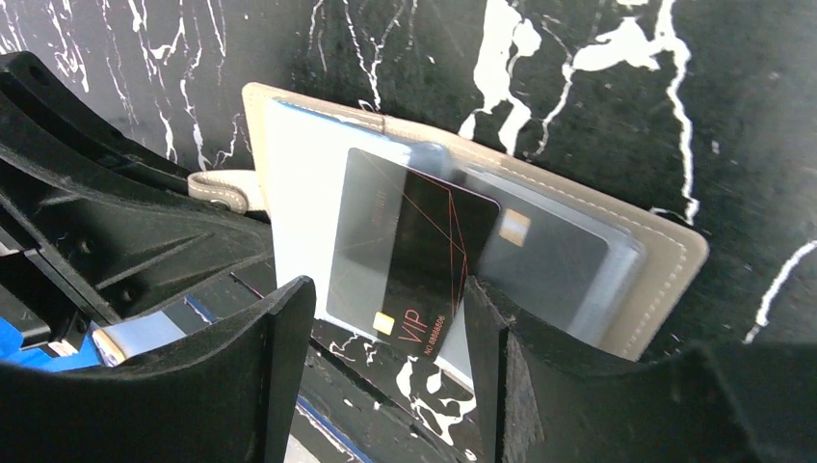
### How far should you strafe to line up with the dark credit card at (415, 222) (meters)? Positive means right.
0.010

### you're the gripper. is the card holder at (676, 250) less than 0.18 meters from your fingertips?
yes

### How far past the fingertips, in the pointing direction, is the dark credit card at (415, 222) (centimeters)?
1.4

